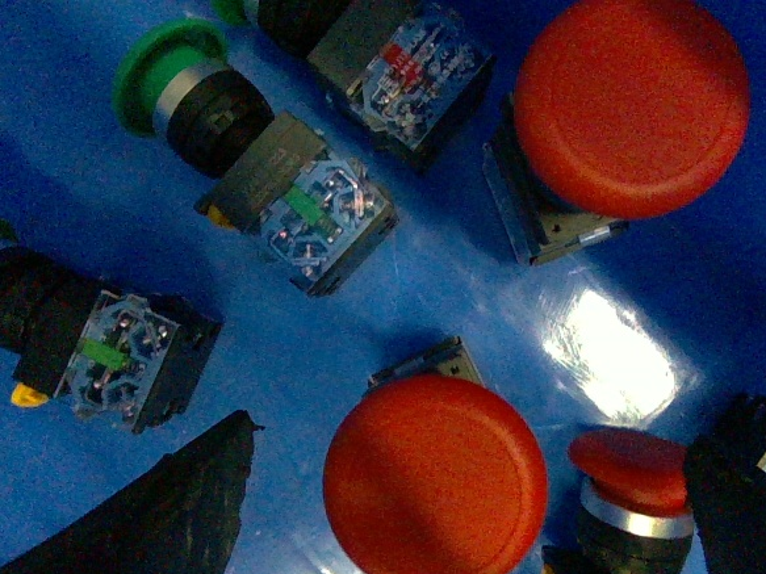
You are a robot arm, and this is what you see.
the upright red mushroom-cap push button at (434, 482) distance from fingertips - 1.8 cm
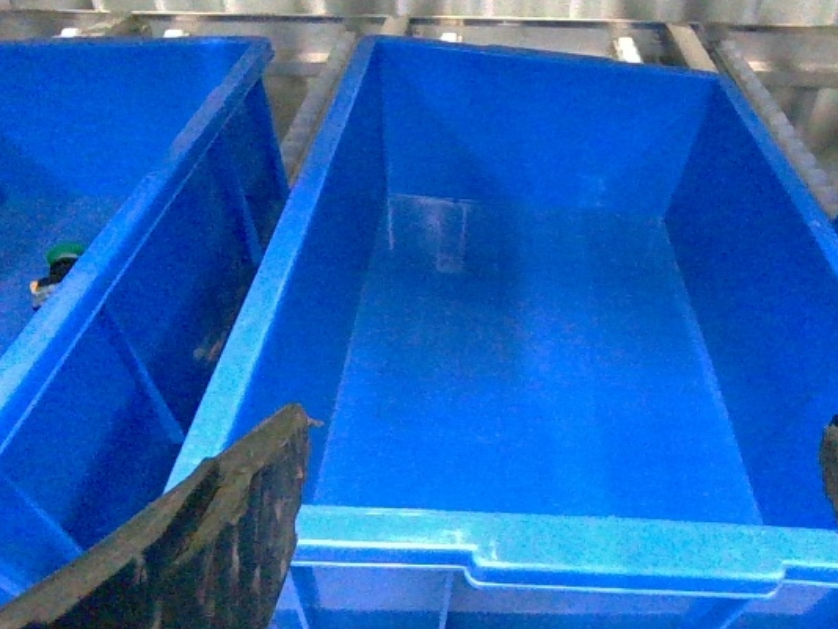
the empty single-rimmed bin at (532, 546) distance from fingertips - 13.4 cm
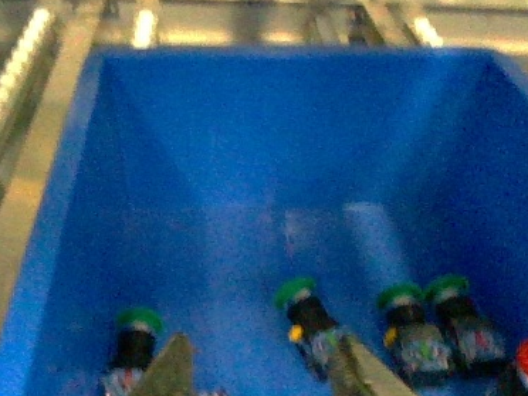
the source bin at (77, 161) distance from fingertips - 28.5 cm
